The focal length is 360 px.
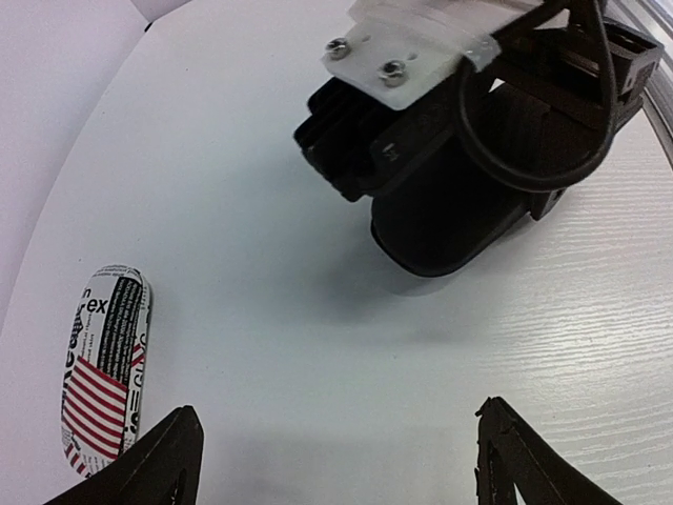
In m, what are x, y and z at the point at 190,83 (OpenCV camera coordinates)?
(-0.164, -0.197, 0.383)

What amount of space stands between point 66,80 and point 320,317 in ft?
2.073

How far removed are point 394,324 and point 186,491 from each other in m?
0.127

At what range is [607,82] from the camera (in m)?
0.082

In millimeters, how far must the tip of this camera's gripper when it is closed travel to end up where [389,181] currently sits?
73

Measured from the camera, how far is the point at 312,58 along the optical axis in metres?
0.309

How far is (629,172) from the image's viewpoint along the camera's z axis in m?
0.159

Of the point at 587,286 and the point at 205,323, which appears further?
the point at 205,323

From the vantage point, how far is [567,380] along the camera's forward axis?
134 mm

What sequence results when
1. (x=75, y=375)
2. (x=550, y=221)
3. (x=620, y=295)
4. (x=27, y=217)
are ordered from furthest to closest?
(x=27, y=217)
(x=75, y=375)
(x=550, y=221)
(x=620, y=295)

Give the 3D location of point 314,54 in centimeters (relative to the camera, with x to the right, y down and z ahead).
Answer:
(-1.1, -18.5, 31.2)

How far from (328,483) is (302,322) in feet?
0.294

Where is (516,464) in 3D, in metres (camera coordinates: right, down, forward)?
(0.045, 0.051, 0.065)

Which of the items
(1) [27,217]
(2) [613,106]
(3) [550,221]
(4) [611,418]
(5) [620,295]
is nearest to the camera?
(2) [613,106]

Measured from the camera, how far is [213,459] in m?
0.179

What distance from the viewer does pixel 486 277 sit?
0.560 ft

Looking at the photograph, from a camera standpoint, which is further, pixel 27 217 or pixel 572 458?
pixel 27 217

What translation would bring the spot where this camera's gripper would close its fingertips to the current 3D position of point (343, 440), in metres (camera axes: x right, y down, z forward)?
(0.009, 0.044, 0.068)

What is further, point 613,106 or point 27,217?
point 27,217

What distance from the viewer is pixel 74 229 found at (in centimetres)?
34.9

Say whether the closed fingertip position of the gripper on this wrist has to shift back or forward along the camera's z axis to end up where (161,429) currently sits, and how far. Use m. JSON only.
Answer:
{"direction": "back", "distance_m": 0.017}

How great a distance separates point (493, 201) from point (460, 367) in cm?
8.2

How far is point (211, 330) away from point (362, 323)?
0.323ft

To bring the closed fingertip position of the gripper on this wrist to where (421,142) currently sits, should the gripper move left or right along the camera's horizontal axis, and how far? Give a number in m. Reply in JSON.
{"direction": "right", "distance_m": 0.027}

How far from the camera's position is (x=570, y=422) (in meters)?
0.125

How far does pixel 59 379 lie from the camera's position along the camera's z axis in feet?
0.847

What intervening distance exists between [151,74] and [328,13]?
29.4 centimetres
